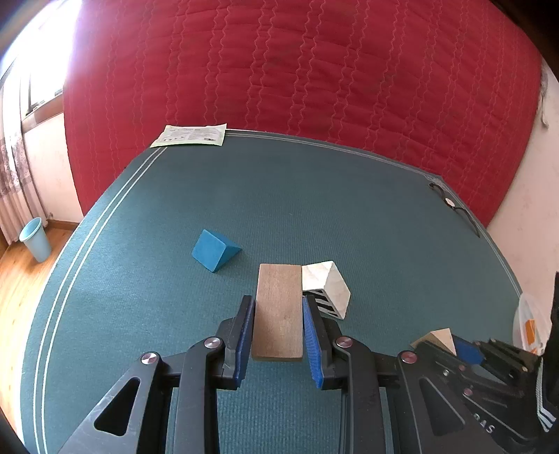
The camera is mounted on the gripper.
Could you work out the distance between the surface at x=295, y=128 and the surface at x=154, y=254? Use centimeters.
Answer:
42.2
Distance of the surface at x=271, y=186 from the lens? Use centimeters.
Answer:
28.4
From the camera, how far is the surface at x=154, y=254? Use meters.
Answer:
0.177
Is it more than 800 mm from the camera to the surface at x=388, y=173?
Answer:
No
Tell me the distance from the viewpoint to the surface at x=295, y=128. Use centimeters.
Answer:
45.2
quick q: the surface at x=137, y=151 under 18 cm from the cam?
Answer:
No
